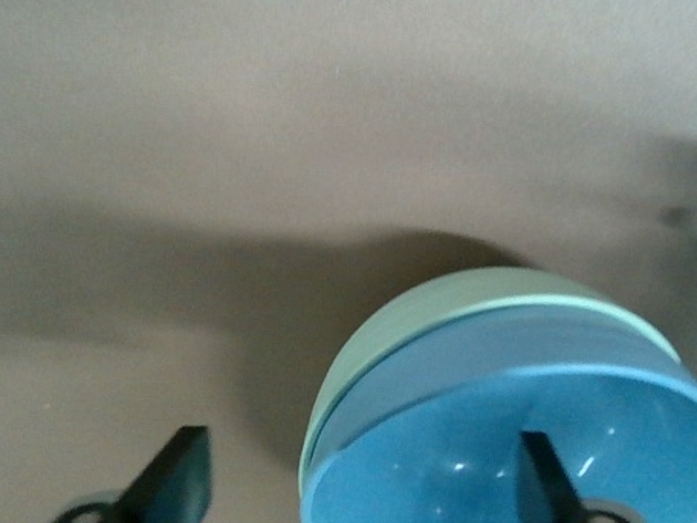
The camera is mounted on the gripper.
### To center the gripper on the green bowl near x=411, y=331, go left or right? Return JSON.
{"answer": "right"}

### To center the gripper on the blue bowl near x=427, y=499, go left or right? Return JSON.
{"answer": "right"}

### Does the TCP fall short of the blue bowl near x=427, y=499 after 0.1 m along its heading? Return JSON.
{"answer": false}

